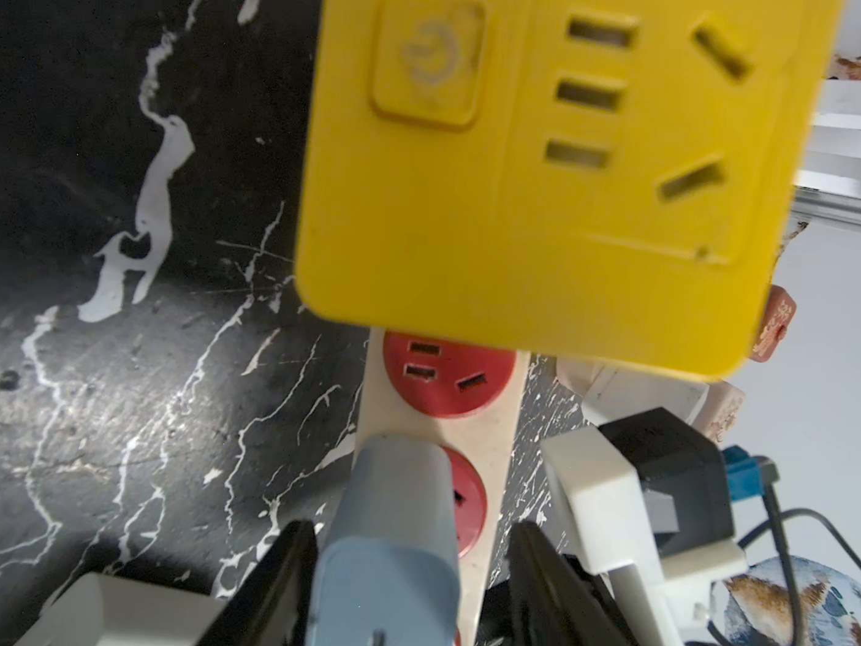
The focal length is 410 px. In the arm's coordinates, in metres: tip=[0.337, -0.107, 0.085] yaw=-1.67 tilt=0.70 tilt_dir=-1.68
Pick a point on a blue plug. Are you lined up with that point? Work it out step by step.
Blue plug: pixel (383, 588)
Going straight down, the gripper lands at: (276, 382)
Error right in the image ≈ -0.017 m, after correcting for the viewing angle (in raw pixels, the point is right of the landing spot)
Error up in the image ≈ 0.016 m, after correcting for the viewing angle (in raw pixels, the point is below the landing spot)
Image right, in the arm's axes = (cos(yaw), sin(yaw)) = (cos(-1.67), sin(-1.67)) = (-0.099, -0.995)
Image up, in the arm's axes = (-sin(yaw), cos(yaw)) = (0.995, -0.099)
Move = error right × image right + error up × image up = -0.017 × (-0.099, -0.995) + 0.016 × (0.995, -0.099) = (0.018, 0.015) m
Target = tip + move = (0.337, -0.107) + (0.018, 0.015) = (0.355, -0.092) m
Length of the move = √(0.018² + 0.015²) = 0.023 m
Lined up (within 0.02 m)? 0.023 ≥ 0.02, so no
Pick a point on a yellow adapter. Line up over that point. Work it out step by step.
Yellow adapter: pixel (540, 143)
Going straight down, the gripper lands at: (276, 382)
Error right in the image ≈ 0.008 m
Error up in the image ≈ 0.083 m
Image right, in the arm's axes = (cos(yaw), sin(yaw)) = (cos(-1.67), sin(-1.67)) = (-0.099, -0.995)
Image up, in the arm's axes = (-sin(yaw), cos(yaw)) = (0.995, -0.099)
Move = error right × image right + error up × image up = 0.008 × (-0.099, -0.995) + 0.083 × (0.995, -0.099) = (0.082, -0.016) m
Target = tip + move = (0.337, -0.107) + (0.082, -0.016) = (0.419, -0.123) m
Length of the move = √(0.082² + (-0.016)²) = 0.084 m
Lined up before moving (within 0.02 m)? 0.084 ≥ 0.02, so no
